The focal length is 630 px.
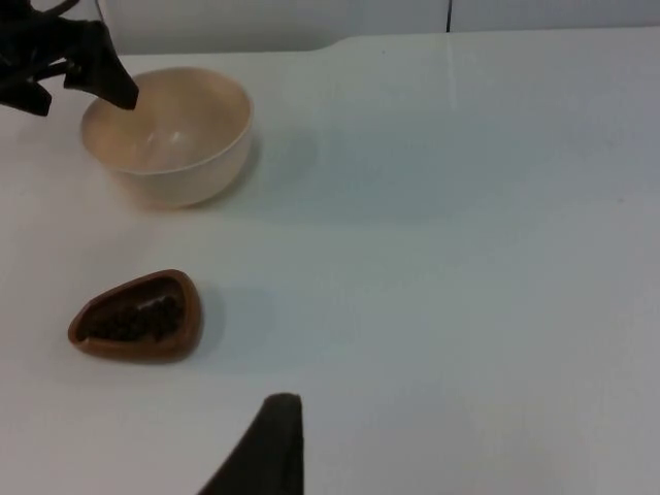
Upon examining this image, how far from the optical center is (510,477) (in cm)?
39.1

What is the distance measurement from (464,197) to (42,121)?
0.440 meters

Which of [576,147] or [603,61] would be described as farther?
[603,61]

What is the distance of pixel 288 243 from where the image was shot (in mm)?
529

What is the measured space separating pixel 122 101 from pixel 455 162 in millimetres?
294

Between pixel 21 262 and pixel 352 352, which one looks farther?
pixel 21 262

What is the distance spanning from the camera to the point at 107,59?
464 millimetres

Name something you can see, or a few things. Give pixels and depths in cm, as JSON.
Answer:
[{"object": "bowl", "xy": [169, 140], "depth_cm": 60.4}, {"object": "cup", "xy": [137, 319], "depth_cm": 47.5}]

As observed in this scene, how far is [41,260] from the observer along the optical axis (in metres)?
0.533

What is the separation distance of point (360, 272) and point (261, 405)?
136 millimetres

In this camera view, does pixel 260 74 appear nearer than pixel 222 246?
No

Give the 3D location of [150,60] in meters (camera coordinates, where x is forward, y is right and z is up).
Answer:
(0.727, -0.205, 0.236)

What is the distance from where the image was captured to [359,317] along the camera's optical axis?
18.73 inches

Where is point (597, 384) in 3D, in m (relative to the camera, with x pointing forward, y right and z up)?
(0.428, 0.181, -0.080)

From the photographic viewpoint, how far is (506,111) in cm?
62.7

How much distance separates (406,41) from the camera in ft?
2.368

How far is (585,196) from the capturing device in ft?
1.785

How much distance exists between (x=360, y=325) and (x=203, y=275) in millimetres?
137
